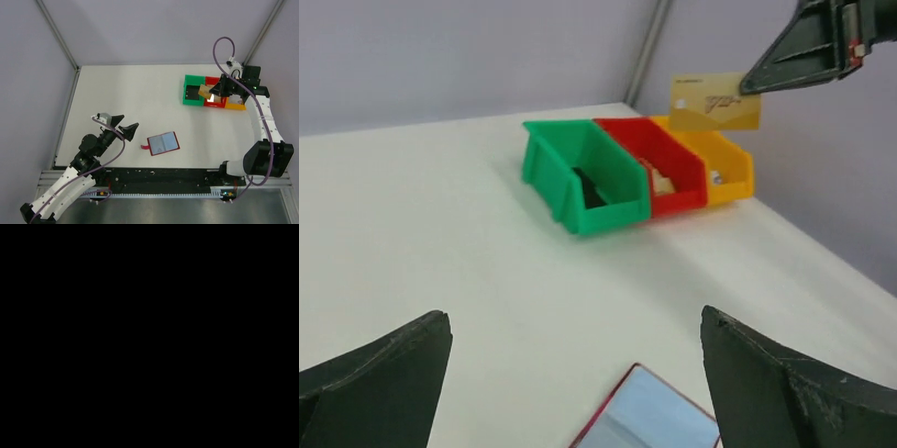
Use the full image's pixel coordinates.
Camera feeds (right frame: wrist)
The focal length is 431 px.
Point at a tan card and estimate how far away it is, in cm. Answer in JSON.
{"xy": [715, 101], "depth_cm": 40.7}
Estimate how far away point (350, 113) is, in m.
0.617
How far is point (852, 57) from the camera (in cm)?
35.6
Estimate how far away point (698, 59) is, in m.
0.850
